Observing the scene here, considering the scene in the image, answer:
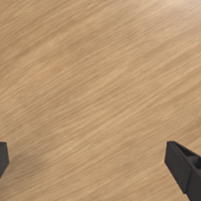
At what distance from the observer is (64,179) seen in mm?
279

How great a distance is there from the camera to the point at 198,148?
285 mm

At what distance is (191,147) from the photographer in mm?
283

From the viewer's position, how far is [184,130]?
10.83 inches

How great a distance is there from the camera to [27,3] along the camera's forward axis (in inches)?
8.67

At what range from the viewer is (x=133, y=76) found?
25.1cm

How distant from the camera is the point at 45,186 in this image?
28.0 cm
